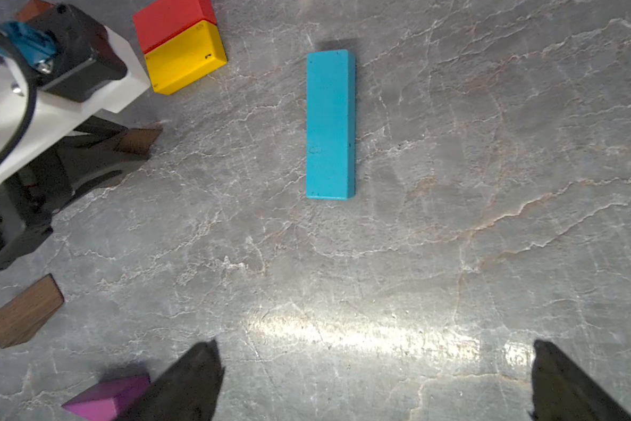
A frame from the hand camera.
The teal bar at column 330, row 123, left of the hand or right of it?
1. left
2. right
1
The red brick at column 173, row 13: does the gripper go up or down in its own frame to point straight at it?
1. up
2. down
1
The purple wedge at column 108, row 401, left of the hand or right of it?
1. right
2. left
2
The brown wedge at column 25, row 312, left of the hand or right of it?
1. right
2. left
2
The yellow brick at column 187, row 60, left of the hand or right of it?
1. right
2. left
2
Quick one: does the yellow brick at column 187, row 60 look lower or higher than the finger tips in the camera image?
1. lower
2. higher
2
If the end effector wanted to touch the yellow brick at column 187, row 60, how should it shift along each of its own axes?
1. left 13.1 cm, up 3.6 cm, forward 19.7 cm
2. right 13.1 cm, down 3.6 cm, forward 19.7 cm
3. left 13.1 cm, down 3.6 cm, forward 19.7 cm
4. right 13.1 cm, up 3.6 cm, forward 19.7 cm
1
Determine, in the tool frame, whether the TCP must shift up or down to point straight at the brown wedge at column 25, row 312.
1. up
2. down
2
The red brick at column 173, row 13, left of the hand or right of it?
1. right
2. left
2
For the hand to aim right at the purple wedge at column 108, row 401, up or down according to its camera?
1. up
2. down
2
